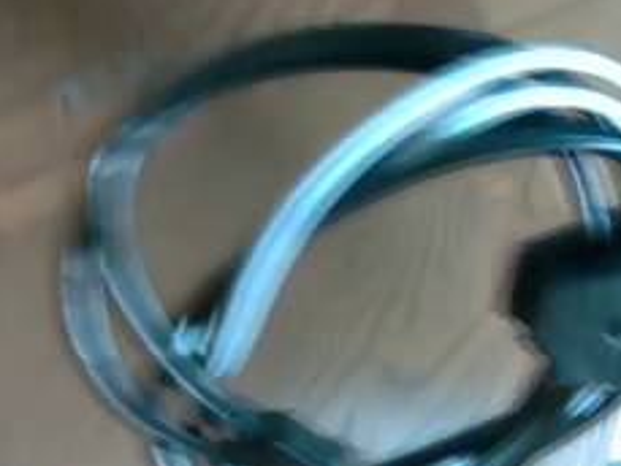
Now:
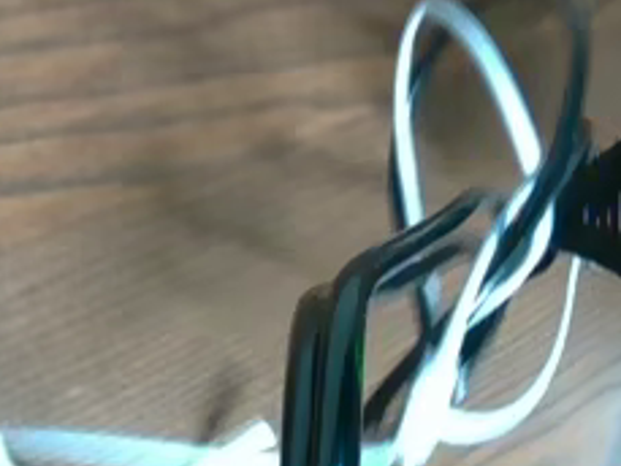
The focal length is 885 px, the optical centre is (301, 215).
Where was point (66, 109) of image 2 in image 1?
out of view
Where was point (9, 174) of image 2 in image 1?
out of view
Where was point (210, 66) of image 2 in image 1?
out of view
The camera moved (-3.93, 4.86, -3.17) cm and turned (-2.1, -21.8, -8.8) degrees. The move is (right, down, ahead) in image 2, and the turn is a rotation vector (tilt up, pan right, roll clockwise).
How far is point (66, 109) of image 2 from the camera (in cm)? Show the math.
Same point in image 1: out of view, so can't triangulate
Depth by eye ≈ 30.0 cm
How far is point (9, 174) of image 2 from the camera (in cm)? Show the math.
Same point in image 1: out of view, so can't triangulate
Depth by eye ≈ 28.6 cm
